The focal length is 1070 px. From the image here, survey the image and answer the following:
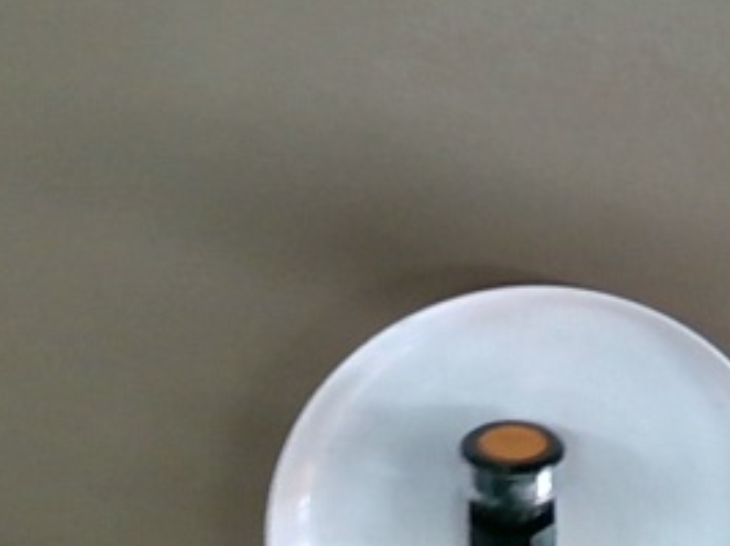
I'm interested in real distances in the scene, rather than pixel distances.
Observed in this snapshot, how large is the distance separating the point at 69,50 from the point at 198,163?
0.187ft

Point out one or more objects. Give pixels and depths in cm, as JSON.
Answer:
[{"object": "switch", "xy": [514, 528], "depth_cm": 34.7}]

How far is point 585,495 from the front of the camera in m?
0.369

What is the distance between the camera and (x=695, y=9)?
1.118 feet

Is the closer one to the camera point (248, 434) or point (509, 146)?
point (509, 146)

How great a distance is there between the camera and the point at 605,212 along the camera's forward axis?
0.357 metres

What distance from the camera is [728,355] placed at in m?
0.360

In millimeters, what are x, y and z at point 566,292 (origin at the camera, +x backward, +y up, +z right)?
(-350, -6, 67)

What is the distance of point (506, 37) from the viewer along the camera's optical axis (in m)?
0.351

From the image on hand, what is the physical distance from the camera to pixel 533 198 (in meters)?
0.360

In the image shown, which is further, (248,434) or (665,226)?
(248,434)

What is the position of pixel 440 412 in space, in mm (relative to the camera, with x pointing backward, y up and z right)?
(-367, -48, 27)

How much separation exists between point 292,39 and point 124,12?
0.187 ft

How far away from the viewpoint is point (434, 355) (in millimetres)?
362

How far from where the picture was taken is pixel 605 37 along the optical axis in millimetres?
346

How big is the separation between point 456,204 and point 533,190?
0.088 feet

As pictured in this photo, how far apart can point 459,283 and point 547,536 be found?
0.090 metres
